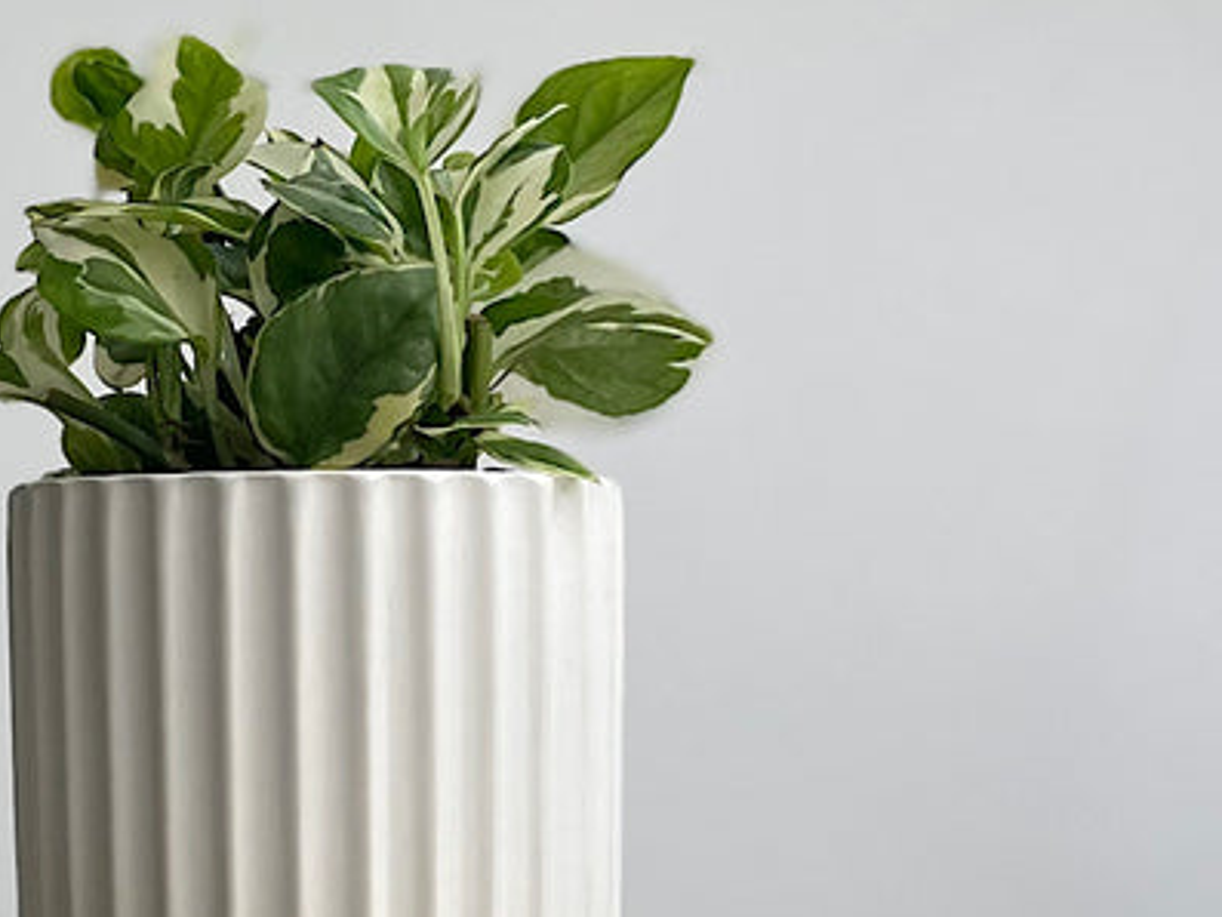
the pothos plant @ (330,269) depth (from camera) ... 78.5 centimetres
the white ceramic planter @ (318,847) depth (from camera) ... 75.1 centimetres
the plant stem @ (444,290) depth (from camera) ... 76.2 centimetres
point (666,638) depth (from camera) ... 116.2 centimetres
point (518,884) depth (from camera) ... 76.3 centimetres
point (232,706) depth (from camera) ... 75.3 centimetres
